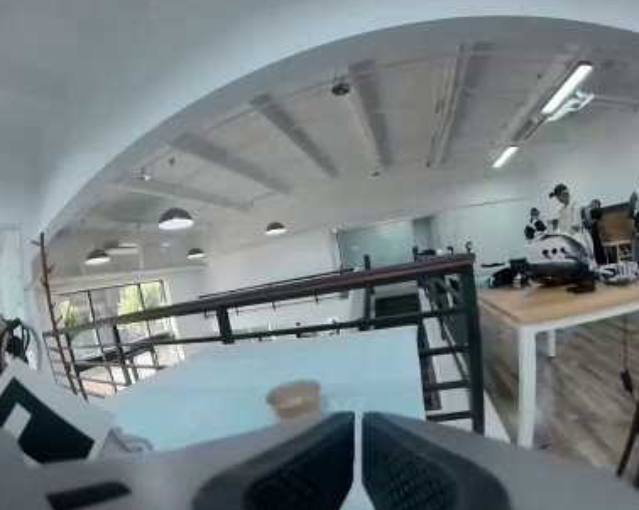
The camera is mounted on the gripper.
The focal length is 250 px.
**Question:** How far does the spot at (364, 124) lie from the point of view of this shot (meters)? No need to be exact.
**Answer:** About 4.26 meters.

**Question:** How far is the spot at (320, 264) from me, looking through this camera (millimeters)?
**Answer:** About 5970 millimeters.

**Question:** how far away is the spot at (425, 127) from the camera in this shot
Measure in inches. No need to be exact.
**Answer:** About 181 inches.

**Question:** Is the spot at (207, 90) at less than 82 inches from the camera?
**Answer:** Yes.

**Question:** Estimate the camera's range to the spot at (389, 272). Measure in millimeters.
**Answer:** About 1073 millimeters.

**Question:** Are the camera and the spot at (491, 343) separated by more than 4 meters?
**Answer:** No.

